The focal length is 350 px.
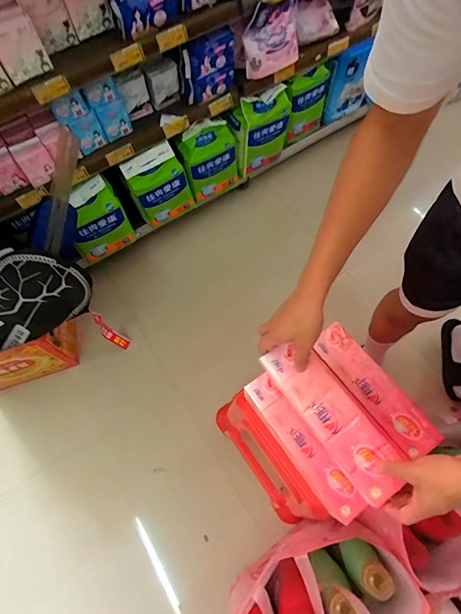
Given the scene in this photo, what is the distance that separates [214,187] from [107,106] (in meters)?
0.454

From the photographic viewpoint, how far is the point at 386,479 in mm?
487

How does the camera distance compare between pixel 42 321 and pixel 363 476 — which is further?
pixel 42 321

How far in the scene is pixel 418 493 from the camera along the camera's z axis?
1.402 feet

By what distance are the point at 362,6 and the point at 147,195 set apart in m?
0.972

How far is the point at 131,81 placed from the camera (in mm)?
1000

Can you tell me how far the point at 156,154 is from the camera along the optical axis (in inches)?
43.75

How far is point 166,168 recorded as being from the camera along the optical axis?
3.732 ft

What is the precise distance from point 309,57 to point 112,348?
4.030 ft

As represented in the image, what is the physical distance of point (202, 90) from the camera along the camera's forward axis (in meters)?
1.088

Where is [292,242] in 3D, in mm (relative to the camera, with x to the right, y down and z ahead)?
(265, -276, 1496)

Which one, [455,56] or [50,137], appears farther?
[50,137]

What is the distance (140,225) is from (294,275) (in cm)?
66.7

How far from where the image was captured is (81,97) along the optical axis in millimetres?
901

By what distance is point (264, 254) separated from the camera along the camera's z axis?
1.485 m

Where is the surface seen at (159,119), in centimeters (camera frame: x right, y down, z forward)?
(-21.9, -57.6, 107.2)

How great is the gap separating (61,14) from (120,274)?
2.382 ft

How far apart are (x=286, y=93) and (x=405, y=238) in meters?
0.657

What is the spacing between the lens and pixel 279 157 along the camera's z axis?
1432mm

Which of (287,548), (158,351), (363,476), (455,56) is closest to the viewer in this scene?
(455,56)

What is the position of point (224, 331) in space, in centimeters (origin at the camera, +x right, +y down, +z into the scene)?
(-2.6, 10.2, 144.8)

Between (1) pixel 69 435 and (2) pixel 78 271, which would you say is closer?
(2) pixel 78 271

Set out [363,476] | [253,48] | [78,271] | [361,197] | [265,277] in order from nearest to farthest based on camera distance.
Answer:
[361,197]
[363,476]
[78,271]
[253,48]
[265,277]
